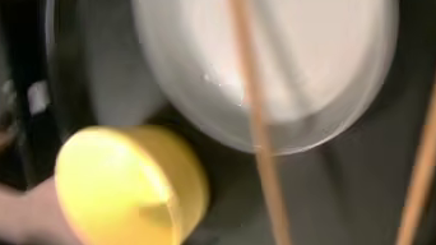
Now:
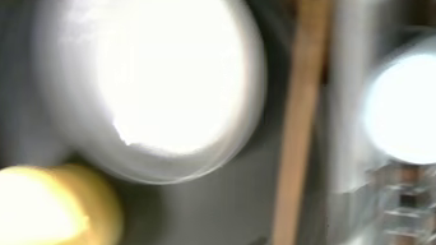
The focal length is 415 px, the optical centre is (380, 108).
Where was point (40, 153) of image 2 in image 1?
[121, 110]
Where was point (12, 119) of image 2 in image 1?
[95, 70]
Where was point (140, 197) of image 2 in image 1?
[234, 164]
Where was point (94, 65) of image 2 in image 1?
[182, 9]
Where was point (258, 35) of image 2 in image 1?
out of view
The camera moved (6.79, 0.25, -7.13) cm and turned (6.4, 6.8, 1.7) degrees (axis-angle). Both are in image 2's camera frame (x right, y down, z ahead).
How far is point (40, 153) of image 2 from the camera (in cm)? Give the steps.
Match in image 1: (121, 110)
Lens distortion: too large to triangulate
Estimated depth: about 39.2 cm
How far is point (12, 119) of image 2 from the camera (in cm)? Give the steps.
Match in image 1: (95, 70)
Lens distortion: too large to triangulate
Estimated depth: about 39.1 cm
